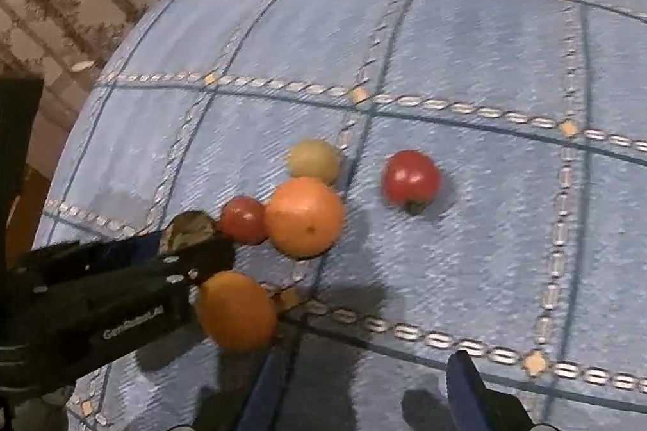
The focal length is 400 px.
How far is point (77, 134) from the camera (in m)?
0.29
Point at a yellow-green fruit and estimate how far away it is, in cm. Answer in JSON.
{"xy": [311, 158], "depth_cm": 20.4}
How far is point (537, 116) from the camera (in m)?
0.20
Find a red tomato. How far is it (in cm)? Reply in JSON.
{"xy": [240, 221], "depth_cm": 20.5}
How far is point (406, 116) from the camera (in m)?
0.22
